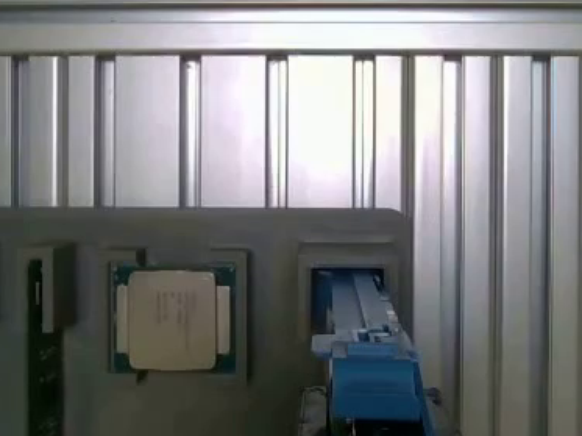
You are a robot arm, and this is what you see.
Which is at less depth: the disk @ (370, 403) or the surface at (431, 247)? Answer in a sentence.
Comparing the disk @ (370, 403) with the surface at (431, 247), the nearer to the camera is the disk @ (370, 403).

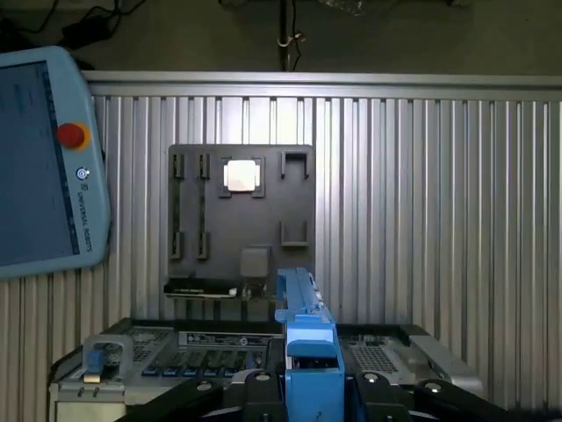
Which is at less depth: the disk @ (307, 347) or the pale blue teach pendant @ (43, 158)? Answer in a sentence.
Comparing the disk @ (307, 347) with the pale blue teach pendant @ (43, 158), the nearer to the camera is the disk.

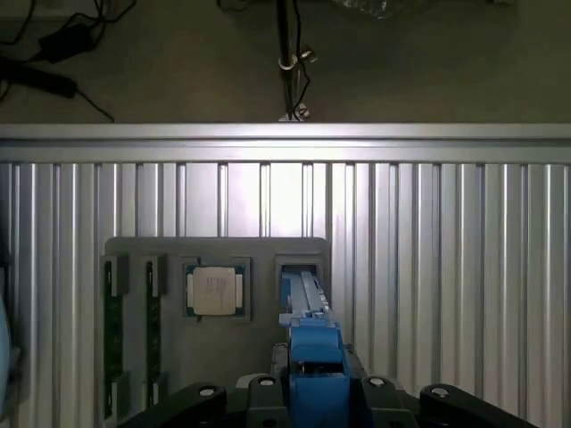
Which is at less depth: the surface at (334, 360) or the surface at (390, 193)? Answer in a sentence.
Comparing the surface at (334, 360) with the surface at (390, 193), the nearer to the camera is the surface at (334, 360).

